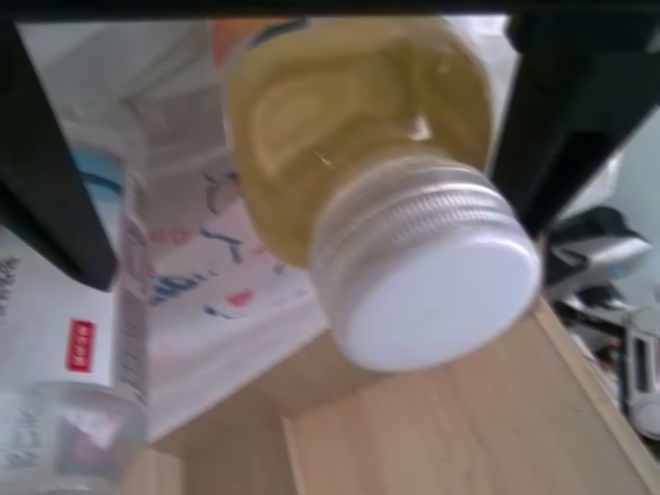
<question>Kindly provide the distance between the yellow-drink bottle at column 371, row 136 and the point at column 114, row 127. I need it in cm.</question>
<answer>roughly 16.2 centimeters</answer>
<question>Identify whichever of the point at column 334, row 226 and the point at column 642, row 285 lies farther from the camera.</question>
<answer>the point at column 642, row 285</answer>
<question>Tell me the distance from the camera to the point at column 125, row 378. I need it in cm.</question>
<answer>roughly 13.5 centimeters</answer>
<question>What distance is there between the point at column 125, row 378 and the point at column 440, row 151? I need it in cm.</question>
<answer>roughly 11.3 centimeters</answer>
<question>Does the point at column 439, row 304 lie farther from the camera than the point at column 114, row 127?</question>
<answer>no</answer>
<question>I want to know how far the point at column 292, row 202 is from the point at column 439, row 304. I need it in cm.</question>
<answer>roughly 3.6 centimeters</answer>
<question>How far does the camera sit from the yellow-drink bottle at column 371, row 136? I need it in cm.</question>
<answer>roughly 8.9 centimeters</answer>
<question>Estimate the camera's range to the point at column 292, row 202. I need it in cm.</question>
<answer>roughly 9.3 centimeters</answer>
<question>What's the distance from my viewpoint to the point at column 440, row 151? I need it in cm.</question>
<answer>roughly 8.7 centimeters</answer>
